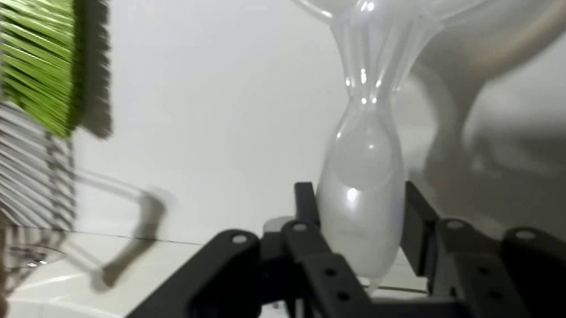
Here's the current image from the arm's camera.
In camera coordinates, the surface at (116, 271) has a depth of 41.1 cm.
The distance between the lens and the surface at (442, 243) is 12.0 cm.
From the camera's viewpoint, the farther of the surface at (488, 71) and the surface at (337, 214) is the surface at (488, 71).
